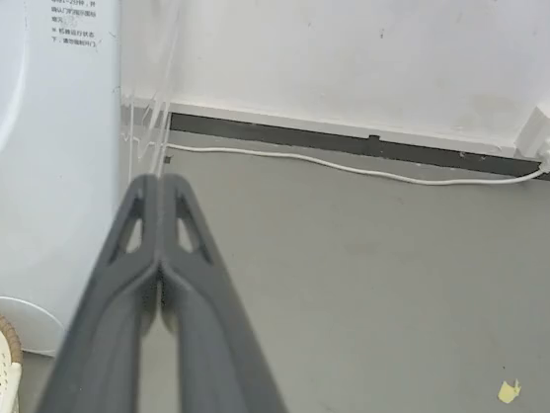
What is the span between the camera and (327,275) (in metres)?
0.80

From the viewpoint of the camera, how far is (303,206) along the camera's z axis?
89.7cm

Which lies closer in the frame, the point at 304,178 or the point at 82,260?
the point at 82,260

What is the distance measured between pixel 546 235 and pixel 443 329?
32.5 centimetres

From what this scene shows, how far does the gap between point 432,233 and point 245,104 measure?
0.39 m

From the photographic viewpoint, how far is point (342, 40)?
0.86m

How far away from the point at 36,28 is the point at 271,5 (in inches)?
23.28

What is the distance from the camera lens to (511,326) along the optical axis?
80.8 cm

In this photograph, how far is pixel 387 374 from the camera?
70.1 cm

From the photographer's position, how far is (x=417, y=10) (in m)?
0.83

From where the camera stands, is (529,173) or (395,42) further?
(529,173)

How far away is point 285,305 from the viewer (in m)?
0.74

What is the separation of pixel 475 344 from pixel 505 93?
44.8 centimetres

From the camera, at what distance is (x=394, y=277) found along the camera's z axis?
0.82m

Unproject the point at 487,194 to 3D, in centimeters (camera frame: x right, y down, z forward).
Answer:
(38.5, -2.8, 102.4)

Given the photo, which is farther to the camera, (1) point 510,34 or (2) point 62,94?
(1) point 510,34

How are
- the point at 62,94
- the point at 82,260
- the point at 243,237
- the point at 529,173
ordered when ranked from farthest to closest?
the point at 529,173
the point at 243,237
the point at 82,260
the point at 62,94

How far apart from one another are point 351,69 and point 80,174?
25.42 inches

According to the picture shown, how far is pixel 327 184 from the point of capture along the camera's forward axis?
0.95 metres

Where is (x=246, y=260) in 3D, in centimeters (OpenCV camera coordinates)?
(-4.7, 8.3, 78.0)

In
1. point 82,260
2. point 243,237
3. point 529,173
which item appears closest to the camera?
point 82,260

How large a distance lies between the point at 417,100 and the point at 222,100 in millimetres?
350

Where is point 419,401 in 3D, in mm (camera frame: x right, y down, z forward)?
(172, 241, 685)
